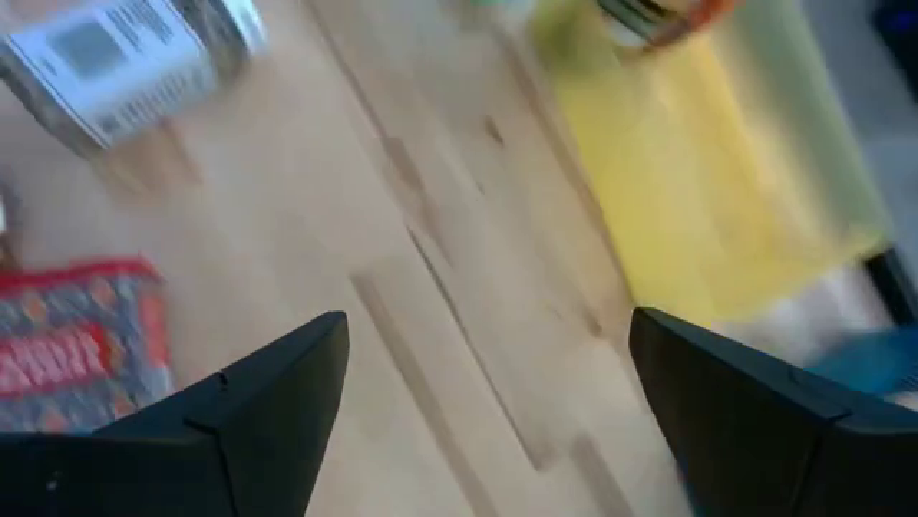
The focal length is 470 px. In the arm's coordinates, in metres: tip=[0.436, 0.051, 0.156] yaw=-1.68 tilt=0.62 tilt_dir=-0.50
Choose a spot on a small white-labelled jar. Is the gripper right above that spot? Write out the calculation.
Small white-labelled jar: pixel (136, 52)
Spot straight below the gripper: (398, 346)
Gap right in the image ≈ -0.131 m
Gap up in the image ≈ 0.127 m
Image right, in the arm's axes = (cos(yaw), sin(yaw)) = (cos(-1.68), sin(-1.68)) = (-0.109, -0.994)
Image up, in the arm's axes = (-sin(yaw), cos(yaw)) = (0.994, -0.109)
Move = gap right * image right + gap up * image up = -0.131 * (-0.109, -0.994) + 0.127 * (0.994, -0.109) = (0.141, 0.116) m
New position = tip + move = (0.436, 0.051) + (0.141, 0.116) = (0.577, 0.167) m
Length of the move = sqrt(0.141^2 + 0.116^2) = 0.183 m
Lined up (within 0.02 m)? 0.183 >= 0.02, so no
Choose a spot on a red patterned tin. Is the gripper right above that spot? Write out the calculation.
Red patterned tin: pixel (65, 358)
Spot straight below the gripper: (398, 346)
Gap right in the image ≈ -0.137 m
Gap up in the image ≈ -0.007 m
Image right, in the arm's axes = (cos(yaw), sin(yaw)) = (cos(-1.68), sin(-1.68)) = (-0.109, -0.994)
Image up, in the arm's axes = (-sin(yaw), cos(yaw)) = (0.994, -0.109)
Move = gap right * image right + gap up * image up = -0.137 * (-0.109, -0.994) + (-0.007) * (0.994, -0.109) = (0.008, 0.137) m
New position = tip + move = (0.436, 0.051) + (0.008, 0.137) = (0.444, 0.188) m
Length of the move = sqrt(0.008^2 + 0.137^2) = 0.137 m
Lined up (within 0.02 m)? 0.137 >= 0.02, so no
